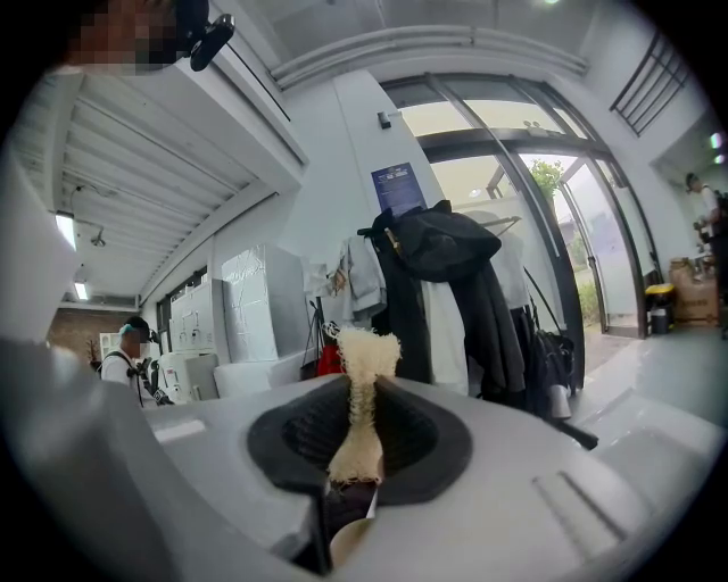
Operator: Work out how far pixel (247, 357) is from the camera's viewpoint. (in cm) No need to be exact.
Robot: 85
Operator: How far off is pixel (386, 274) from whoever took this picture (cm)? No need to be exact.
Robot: 72
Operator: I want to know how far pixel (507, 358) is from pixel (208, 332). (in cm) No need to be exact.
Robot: 159
